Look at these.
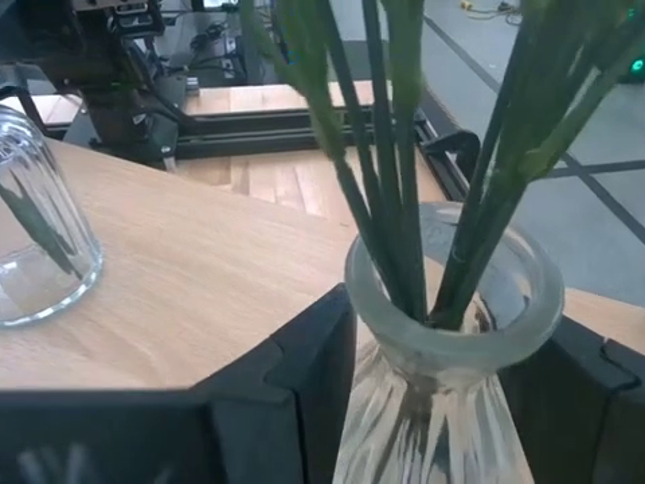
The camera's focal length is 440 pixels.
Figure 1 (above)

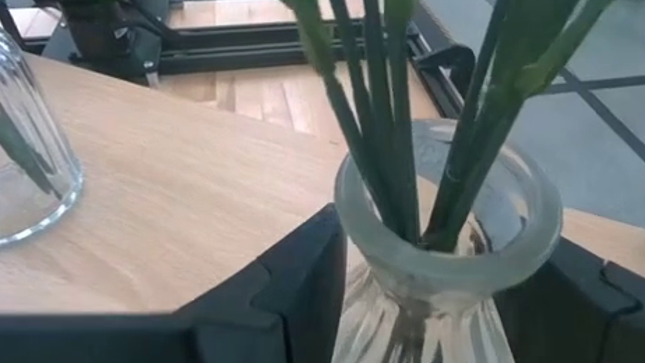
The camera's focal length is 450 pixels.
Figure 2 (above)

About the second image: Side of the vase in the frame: left.
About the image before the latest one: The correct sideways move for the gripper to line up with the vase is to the left.
